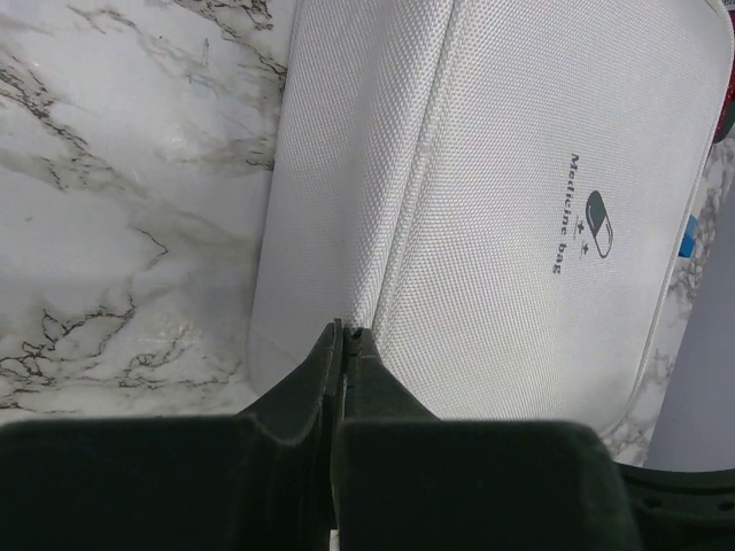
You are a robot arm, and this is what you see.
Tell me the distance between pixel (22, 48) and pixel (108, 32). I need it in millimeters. About 26 millimeters apart.
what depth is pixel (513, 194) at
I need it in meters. 0.169 meters.
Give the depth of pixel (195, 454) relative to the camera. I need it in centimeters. The depth is 3.2 centimeters.
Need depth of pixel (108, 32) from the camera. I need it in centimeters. Its depth is about 15.4 centimeters.
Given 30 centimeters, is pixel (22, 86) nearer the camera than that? Yes.
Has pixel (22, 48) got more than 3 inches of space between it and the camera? Yes.
